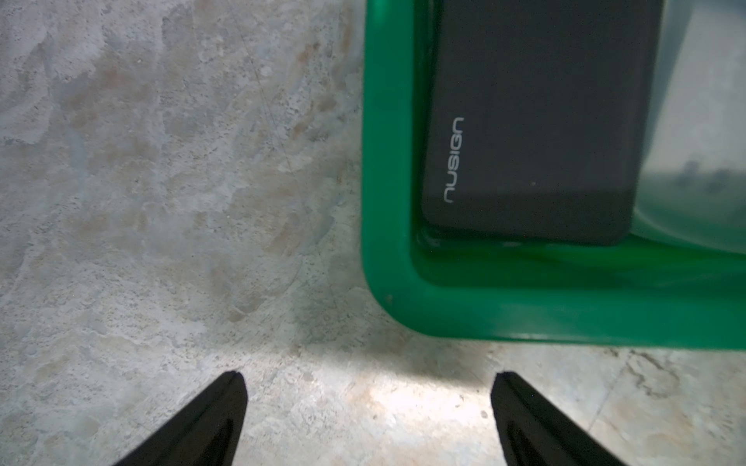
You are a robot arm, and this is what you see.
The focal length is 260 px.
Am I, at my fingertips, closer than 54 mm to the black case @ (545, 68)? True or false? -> false
